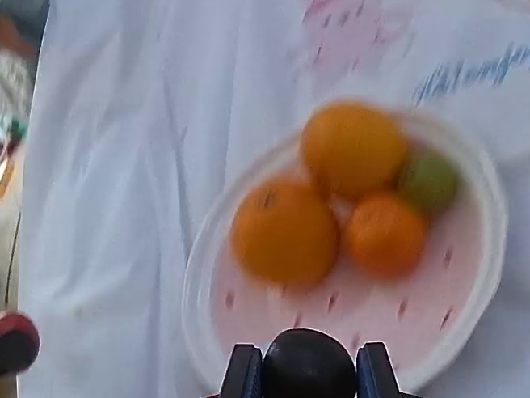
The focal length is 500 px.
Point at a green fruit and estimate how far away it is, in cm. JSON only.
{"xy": [430, 179], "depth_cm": 24.9}
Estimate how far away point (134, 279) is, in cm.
34.7
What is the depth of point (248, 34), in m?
0.421
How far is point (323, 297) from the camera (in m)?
0.283
